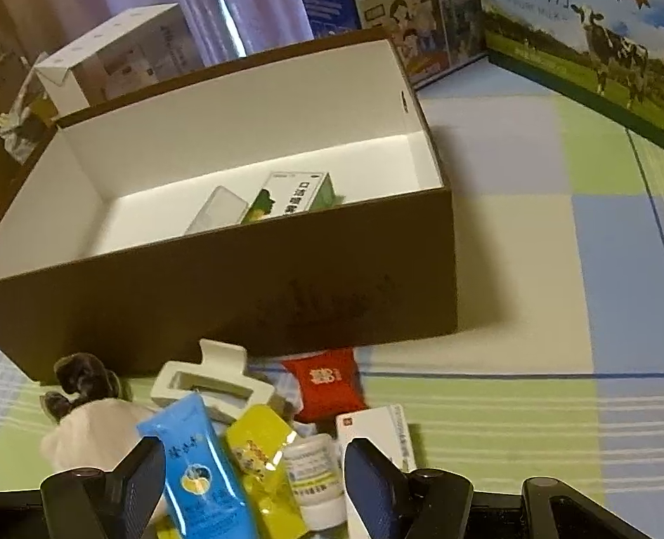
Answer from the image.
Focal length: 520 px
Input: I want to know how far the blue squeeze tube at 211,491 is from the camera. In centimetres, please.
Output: approx. 26.7 centimetres
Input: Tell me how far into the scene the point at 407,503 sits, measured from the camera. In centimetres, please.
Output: approx. 9.0 centimetres
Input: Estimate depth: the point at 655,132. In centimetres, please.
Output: approx. 43.1 centimetres
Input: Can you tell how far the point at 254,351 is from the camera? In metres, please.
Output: approx. 0.356 metres
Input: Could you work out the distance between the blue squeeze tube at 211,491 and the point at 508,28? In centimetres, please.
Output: approx. 55.7 centimetres
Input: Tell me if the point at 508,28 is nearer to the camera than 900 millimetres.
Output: yes
